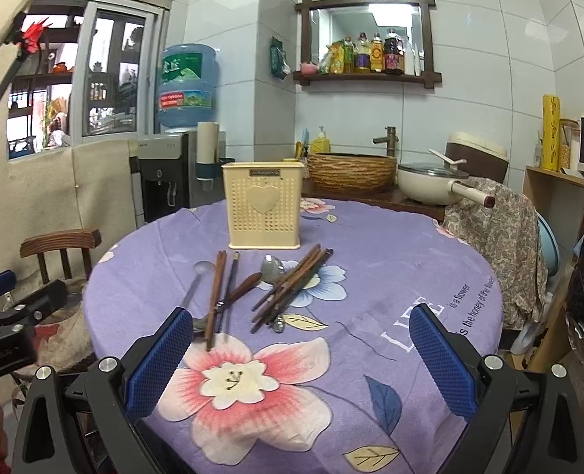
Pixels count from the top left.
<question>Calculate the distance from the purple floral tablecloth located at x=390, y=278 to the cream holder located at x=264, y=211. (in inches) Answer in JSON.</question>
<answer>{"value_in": 9.6}</answer>
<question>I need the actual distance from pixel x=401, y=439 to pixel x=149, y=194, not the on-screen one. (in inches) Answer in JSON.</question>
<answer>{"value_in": 50.4}</answer>
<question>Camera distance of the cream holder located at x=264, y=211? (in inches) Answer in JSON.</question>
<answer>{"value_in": 18.8}</answer>
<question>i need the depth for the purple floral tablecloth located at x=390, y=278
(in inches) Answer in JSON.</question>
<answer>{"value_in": 14.9}</answer>
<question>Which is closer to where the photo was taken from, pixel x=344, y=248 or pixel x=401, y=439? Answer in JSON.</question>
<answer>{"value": "pixel x=401, y=439"}</answer>
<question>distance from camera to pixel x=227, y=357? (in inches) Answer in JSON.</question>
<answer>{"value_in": 9.5}</answer>
